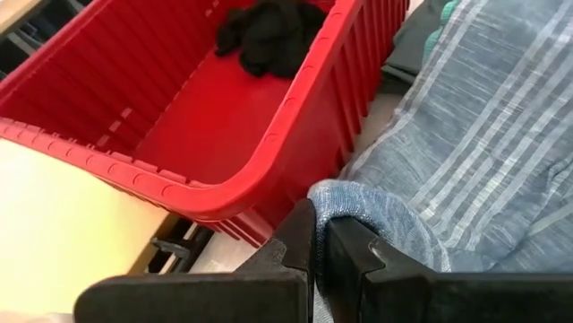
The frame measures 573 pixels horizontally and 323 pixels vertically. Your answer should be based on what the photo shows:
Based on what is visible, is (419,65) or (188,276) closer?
(188,276)

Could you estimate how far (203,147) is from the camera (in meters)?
0.49

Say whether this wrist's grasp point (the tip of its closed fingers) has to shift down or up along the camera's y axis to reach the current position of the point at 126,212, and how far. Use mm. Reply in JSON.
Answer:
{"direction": "down", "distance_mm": 58}

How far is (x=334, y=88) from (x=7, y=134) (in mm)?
338

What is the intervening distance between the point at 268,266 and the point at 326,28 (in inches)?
8.74

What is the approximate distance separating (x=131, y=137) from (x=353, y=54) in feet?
1.35

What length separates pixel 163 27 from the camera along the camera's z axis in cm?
52.5

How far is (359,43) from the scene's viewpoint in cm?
31.9

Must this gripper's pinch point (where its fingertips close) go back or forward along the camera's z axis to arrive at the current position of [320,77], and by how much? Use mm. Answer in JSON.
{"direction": "forward", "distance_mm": 105}

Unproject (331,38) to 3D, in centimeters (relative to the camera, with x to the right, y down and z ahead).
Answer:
(3.4, -9.9, 22.8)

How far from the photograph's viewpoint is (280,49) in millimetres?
504

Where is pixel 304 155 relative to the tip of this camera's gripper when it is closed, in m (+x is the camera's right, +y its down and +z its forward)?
(0.004, -0.027, 0.145)

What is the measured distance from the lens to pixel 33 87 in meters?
0.38

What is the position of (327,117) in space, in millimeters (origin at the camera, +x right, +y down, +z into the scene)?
(37, -46, 283)

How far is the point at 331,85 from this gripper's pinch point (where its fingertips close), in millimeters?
197

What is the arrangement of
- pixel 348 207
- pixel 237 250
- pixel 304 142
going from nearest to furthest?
pixel 348 207
pixel 304 142
pixel 237 250

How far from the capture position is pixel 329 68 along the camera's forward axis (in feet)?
0.74

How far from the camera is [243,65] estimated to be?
0.54 metres

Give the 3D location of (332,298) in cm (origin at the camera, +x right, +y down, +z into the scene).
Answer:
(1.3, 3.8, 8.3)

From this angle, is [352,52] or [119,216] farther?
[119,216]

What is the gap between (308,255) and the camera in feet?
0.21

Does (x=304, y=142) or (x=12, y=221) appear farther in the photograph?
(x=12, y=221)

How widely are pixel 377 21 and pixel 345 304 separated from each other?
37.4cm

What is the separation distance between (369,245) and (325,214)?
0.02 meters

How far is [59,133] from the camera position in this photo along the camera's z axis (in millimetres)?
415

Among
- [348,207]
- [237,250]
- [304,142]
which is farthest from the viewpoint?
[237,250]

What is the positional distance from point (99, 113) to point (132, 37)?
5.50 inches
